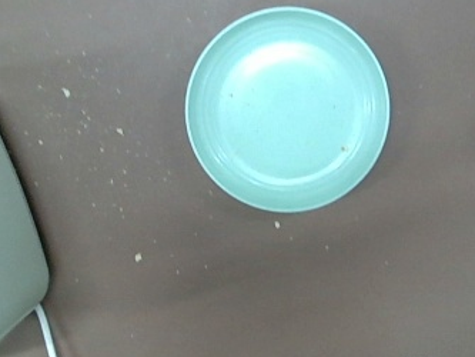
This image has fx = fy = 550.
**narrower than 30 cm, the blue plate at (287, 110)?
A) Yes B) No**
A

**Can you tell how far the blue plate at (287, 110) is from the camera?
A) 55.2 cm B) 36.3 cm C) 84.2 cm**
A

